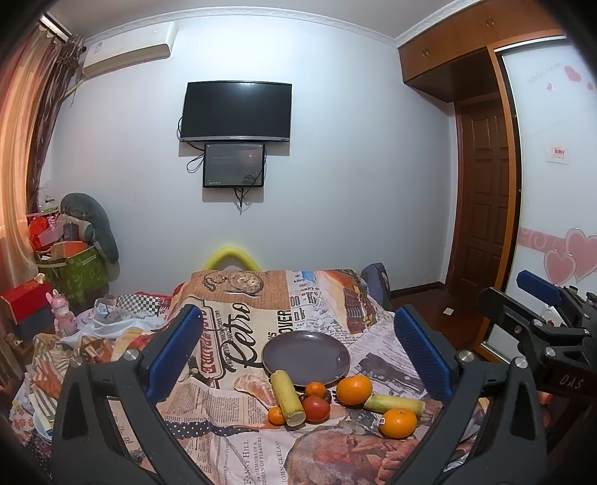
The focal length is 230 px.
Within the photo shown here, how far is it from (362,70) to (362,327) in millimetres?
1914

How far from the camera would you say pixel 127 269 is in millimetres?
1343

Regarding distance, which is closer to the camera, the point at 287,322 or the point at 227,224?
the point at 287,322

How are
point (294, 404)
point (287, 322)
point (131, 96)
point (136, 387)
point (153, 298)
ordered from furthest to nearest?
point (131, 96) → point (153, 298) → point (287, 322) → point (294, 404) → point (136, 387)

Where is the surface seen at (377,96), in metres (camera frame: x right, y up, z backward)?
(0.653, 1.205, -1.565)

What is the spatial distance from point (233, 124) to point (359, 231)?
1210 mm

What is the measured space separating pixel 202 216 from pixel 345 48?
1777 mm

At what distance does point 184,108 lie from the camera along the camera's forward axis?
1187 mm

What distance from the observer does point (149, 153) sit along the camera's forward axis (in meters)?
1.24

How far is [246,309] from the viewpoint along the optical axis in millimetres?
659

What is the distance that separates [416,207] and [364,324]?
5.287ft

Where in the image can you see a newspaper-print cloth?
[231,440]

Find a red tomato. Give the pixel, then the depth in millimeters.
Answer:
[316,409], 297 millimeters

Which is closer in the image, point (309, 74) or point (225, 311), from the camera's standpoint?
point (225, 311)

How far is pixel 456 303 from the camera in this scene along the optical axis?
5.970ft

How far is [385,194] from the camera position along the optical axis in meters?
1.76

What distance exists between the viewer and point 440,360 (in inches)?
2.71

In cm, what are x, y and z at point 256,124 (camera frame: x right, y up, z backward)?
(-27.9, 75.0, -134.2)

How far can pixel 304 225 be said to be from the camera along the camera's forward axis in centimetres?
163.7
